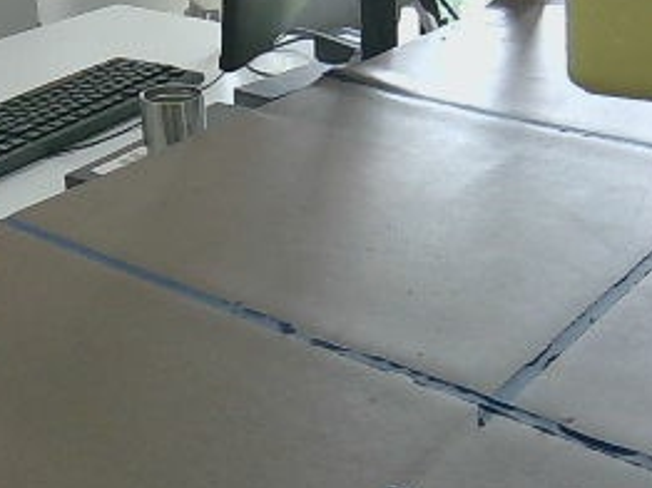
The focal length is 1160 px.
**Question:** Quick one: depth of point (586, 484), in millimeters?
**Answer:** 547 mm.

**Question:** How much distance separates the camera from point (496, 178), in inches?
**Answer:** 34.9 in.

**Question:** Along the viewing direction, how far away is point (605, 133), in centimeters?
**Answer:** 97.4 cm.

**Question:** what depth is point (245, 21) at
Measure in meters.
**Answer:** 1.025 m.

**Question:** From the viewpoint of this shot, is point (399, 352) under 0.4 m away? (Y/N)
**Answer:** N.

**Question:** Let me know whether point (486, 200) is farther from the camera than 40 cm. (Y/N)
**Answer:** Y.

